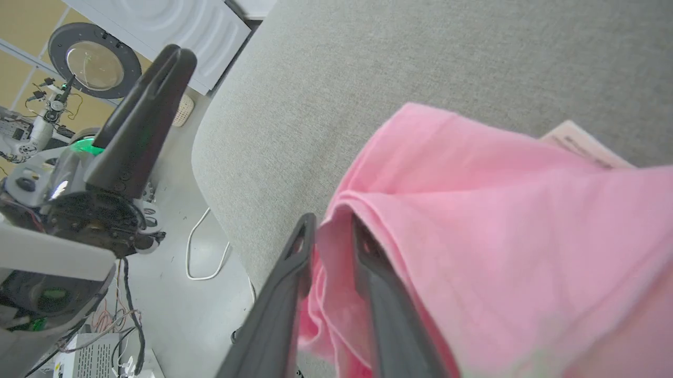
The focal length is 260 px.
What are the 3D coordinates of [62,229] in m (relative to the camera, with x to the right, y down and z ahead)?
(-0.134, 0.011, 0.120)

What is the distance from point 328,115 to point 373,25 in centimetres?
11.5

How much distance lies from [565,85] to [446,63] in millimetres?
79

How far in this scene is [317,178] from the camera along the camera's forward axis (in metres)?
0.219

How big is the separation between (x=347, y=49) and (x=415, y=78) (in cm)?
11.1

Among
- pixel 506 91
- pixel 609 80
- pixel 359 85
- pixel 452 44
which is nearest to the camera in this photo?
pixel 609 80

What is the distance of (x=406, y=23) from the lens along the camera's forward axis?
0.230 meters

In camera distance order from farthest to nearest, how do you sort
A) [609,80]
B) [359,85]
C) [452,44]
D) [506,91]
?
[359,85], [452,44], [506,91], [609,80]

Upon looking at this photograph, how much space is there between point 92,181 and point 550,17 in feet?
0.869

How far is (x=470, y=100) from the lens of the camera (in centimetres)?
16.0

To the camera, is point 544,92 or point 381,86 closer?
point 544,92

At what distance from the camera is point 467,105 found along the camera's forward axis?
0.524ft

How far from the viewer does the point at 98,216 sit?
13.0cm

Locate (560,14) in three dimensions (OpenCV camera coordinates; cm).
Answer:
(12.8, -11.0, 14.0)

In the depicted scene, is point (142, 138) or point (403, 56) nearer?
point (142, 138)

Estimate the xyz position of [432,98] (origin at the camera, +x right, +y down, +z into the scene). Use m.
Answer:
(0.067, -0.076, 0.179)

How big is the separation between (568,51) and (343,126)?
154 millimetres

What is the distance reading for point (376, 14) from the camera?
270 millimetres

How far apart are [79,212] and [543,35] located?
0.878 ft

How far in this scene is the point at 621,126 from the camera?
0.106 m

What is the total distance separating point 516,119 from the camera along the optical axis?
0.137 metres

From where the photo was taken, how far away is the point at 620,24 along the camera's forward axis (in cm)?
11.8

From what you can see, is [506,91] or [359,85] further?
[359,85]
